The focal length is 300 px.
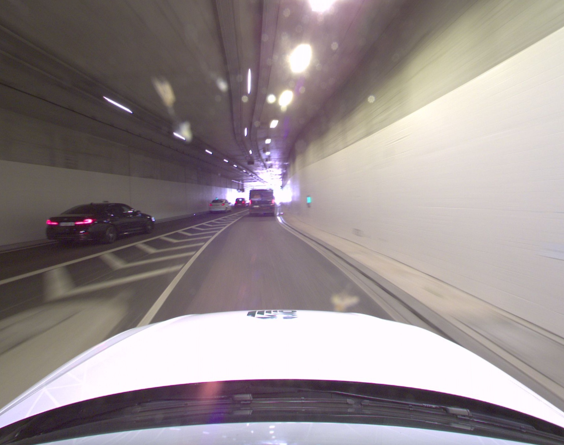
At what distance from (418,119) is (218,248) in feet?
20.7

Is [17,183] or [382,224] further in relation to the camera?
[17,183]

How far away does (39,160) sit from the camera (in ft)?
38.4

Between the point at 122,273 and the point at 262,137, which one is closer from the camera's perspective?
the point at 122,273

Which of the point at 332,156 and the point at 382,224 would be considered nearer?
the point at 382,224

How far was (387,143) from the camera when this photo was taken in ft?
22.7

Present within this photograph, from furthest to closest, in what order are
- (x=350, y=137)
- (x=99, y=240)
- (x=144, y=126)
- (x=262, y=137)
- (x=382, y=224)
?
(x=262, y=137)
(x=144, y=126)
(x=99, y=240)
(x=350, y=137)
(x=382, y=224)

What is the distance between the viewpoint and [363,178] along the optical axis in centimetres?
861

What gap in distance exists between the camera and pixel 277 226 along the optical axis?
624 inches

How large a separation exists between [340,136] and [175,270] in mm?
6839

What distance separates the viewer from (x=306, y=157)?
15492 mm

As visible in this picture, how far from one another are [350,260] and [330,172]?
5.39 m

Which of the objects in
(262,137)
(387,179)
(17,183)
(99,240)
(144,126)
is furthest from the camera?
(262,137)

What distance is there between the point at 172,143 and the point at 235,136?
4.27 m

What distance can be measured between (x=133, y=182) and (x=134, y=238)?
334 inches

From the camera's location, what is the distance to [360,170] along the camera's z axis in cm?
872

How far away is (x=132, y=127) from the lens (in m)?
13.8

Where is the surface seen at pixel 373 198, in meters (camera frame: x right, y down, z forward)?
(2.40, -0.65, 8.07)

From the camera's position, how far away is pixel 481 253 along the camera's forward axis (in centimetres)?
433

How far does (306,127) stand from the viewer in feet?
49.9

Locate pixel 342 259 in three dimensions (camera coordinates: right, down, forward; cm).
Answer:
(143, 85, 741)

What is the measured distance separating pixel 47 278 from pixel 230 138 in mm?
13016

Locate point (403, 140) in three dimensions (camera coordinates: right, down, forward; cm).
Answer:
(248, -165, 617)
